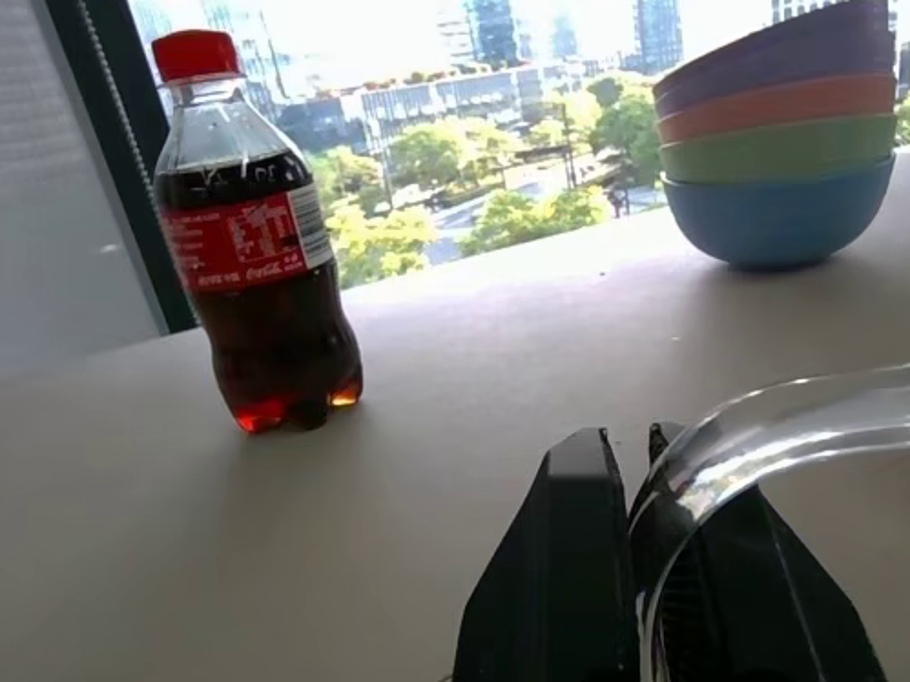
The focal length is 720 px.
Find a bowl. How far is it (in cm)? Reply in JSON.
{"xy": [728, 219], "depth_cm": 39.6}
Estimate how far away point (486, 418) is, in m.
0.285
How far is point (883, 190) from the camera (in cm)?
38.2
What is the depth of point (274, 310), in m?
0.284
